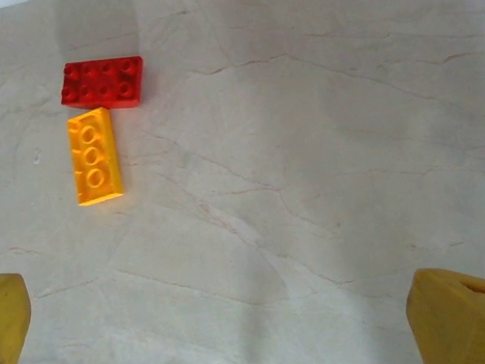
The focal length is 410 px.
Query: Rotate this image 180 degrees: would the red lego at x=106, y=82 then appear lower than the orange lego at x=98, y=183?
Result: Yes.
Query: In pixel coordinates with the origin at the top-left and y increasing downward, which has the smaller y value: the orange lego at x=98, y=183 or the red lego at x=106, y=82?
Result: The red lego.
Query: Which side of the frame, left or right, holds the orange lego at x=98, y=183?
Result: Left.
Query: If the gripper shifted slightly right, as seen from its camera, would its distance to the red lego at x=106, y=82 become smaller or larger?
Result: Larger.
